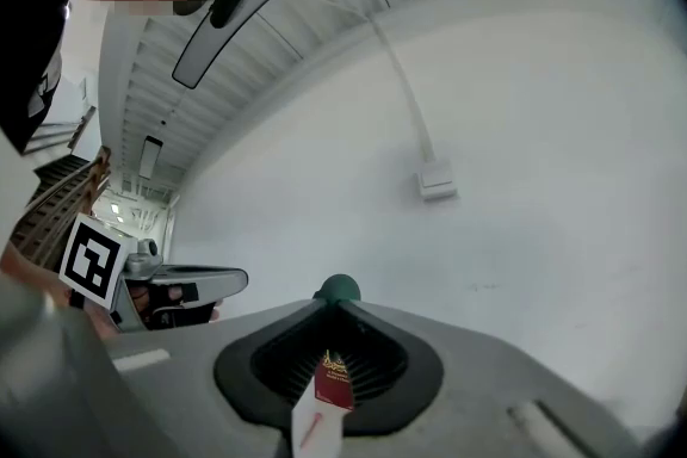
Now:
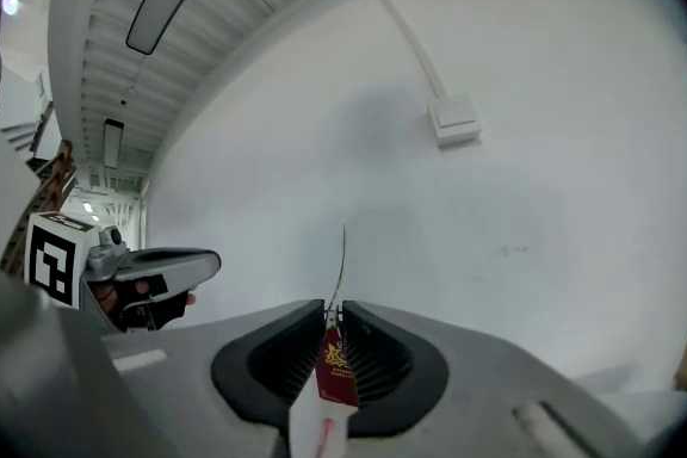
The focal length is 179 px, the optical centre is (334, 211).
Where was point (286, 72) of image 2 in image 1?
[310, 123]
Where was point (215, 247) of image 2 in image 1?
[239, 264]
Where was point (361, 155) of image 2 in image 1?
[365, 203]
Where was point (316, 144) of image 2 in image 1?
[331, 191]
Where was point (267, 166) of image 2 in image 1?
[291, 203]
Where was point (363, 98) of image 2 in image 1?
[369, 156]
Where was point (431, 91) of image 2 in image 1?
[422, 153]
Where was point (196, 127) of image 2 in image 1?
[229, 156]
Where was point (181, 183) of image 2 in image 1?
[212, 204]
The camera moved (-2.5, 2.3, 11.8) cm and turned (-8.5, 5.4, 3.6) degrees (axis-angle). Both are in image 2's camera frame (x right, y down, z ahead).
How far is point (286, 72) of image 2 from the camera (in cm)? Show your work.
Match in image 1: (310, 123)
Lens distortion: too large to triangulate
Depth by eye ≈ 54.9 cm
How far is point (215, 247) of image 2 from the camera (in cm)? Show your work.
Match in image 1: (239, 264)
Lens distortion: too large to triangulate
Depth by eye ≈ 66.8 cm
